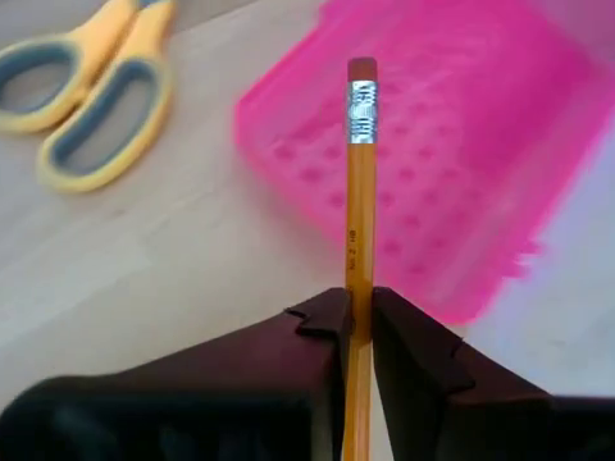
Query: distance the spot at pixel (x=524, y=196) and the yellow pencil @ (x=361, y=192)
[A] 29.0 cm
[B] 16.7 cm
[C] 50.5 cm
[D] 9.6 cm
Result: B
Query: Hey, which is nearer the camera, the yellow pencil @ (x=361, y=192) or the spot at pixel (x=240, y=135)?
[A] the spot at pixel (x=240, y=135)
[B] the yellow pencil @ (x=361, y=192)
Result: B
Query: Judge whether the spot at pixel (x=531, y=30) lies more than 40 cm away from the camera.
[A] No
[B] Yes
Result: A
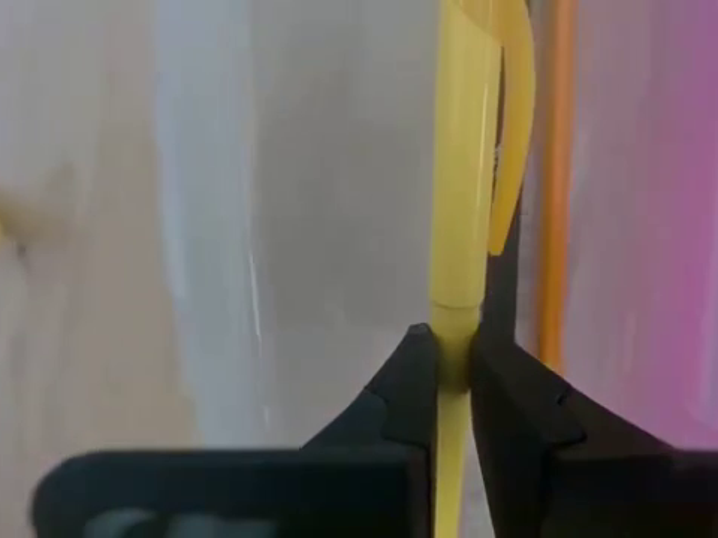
Query: distance the clip @ (x=518, y=127) and the spot at pixel (x=353, y=235)
[A] 22.9 cm
[B] 5.4 cm
[C] 2.6 cm
[D] 11.1 cm
Result: B
Query: Judge whether the clip @ (x=518, y=127) lies more than 10 cm away from the camera.
[A] Yes
[B] No
Result: A
